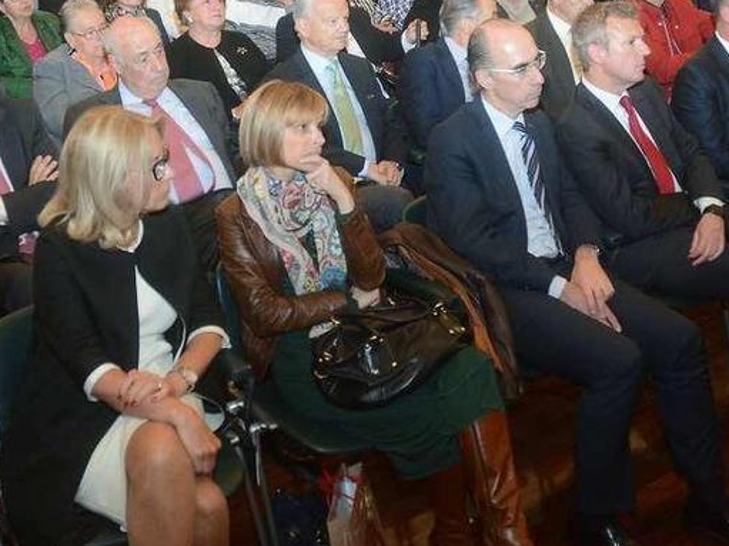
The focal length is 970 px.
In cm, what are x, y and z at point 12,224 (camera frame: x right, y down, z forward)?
(-115, -16, 313)

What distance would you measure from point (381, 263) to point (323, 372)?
411mm

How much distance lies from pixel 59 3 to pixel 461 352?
4.64 m

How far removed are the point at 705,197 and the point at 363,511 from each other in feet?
5.53

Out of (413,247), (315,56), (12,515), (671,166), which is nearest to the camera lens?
(12,515)

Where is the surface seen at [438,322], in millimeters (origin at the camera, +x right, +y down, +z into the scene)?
(190, 128, 2531)

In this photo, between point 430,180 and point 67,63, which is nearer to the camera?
point 430,180

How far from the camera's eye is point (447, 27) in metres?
4.24

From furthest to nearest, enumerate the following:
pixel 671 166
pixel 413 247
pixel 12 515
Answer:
pixel 671 166
pixel 413 247
pixel 12 515

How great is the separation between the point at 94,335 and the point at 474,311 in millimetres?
1006

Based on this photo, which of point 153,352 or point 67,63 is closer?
point 153,352

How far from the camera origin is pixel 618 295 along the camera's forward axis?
9.40ft

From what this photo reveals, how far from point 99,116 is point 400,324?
3.02 ft

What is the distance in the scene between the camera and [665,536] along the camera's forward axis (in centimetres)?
269

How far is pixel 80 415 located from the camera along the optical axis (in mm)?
2272

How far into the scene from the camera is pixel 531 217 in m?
2.99

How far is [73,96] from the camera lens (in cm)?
410

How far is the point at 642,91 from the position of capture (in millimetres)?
3332

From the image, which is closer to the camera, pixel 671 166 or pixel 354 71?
pixel 671 166

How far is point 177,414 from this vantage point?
219cm

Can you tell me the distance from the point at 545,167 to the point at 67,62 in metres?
2.29

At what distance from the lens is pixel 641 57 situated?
3095 millimetres

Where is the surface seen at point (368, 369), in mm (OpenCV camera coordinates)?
(10, 240, 2426)
